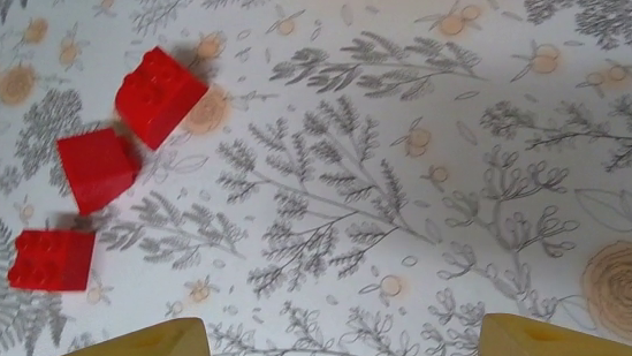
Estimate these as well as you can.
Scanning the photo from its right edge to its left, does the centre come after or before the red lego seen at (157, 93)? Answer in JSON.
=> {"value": "before"}
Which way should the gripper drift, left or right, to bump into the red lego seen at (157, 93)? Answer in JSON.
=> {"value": "left"}
